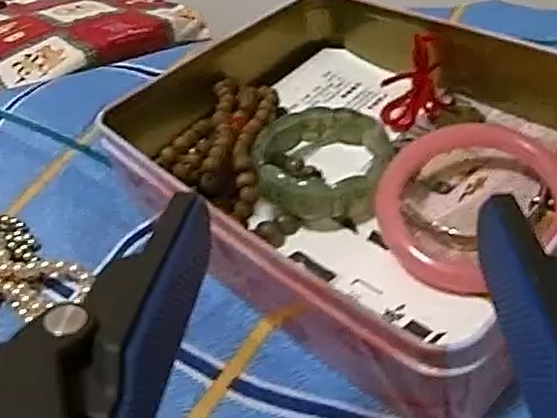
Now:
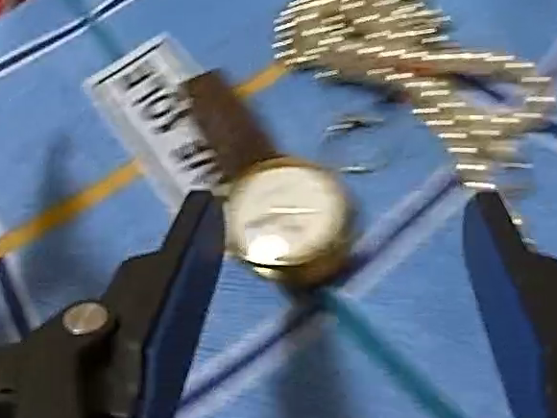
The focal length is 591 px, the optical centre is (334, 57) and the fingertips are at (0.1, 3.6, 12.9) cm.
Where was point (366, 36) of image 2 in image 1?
out of view
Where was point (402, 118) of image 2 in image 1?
[5, 311]
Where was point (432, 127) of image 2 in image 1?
[22, 315]
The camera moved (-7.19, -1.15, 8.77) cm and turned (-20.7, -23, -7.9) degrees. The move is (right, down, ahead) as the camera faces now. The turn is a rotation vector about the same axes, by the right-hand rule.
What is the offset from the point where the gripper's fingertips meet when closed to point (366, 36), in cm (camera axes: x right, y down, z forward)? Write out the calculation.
Same point in image 1: out of view, so can't triangulate
Estimated depth ≈ 19.5 cm
Right of the camera = (x − centre x) × depth / focal length = (366 − 334) × 19.5 / 591 = 1.1 cm
Down from the camera = (y − centre y) × depth / focal length = (36 − 57) × 19.5 / 591 = -0.7 cm
Offset = (right, down, depth) − fingertips = (1.1, -0.7, 19.5) − (0.1, 3.6, 12.9) = (1.0, -4.3, 6.6) cm
Would closing now pinch that exact spot? no
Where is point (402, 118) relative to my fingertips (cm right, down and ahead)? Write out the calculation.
Same point in image 1: (5, 311)
Lens distortion: too large to triangulate
Estimated depth ≈ 18.1 cm
Right of the camera = (x − centre x) × depth / focal length = (402 − 334) × 18.1 / 591 = 2.1 cm
Down from the camera = (y − centre y) × depth / focal length = (118 − 57) × 18.1 / 591 = 1.9 cm
Offset = (right, down, depth) − fingertips = (2.1, 1.9, 18.1) − (0.1, 3.6, 12.9) = (2.0, -1.7, 5.2) cm
Would closing now pinch that exact spot? no
